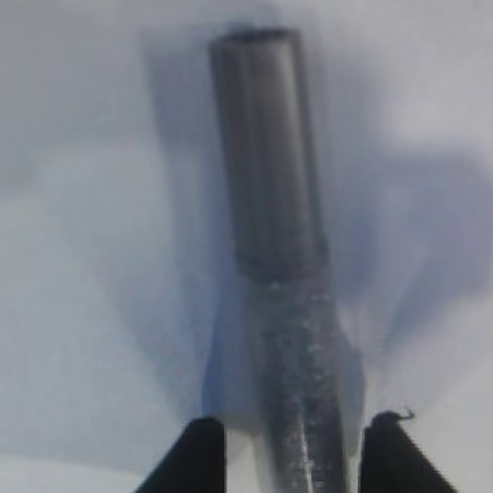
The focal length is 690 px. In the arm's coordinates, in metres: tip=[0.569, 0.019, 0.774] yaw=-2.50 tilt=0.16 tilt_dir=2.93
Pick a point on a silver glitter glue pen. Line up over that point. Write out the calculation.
Silver glitter glue pen: at (288, 381)
Spot straight below the gripper: (294, 468)
Gap right in the image ≈ -0.001 m
Gap up in the image ≈ 0.017 m
Image right, in the arm's axes = (cos(yaw), sin(yaw)) = (cos(-2.50), sin(-2.50)) = (-0.801, -0.598)
Image up, in the arm's axes = (-sin(yaw), cos(yaw)) = (0.598, -0.801)
Move = gap right · image right + gap up · image up = -0.001 · (-0.801, -0.598) + 0.017 · (0.598, -0.801) = (0.011, -0.013) m
Target = tip + move = (0.569, 0.019) + (0.011, -0.013) = (0.580, 0.006) m
Length of the move = √(0.011² + (-0.013)²) = 0.017 m
Already lined up (within 0.02 m)? 0.017 < 0.02, so yes
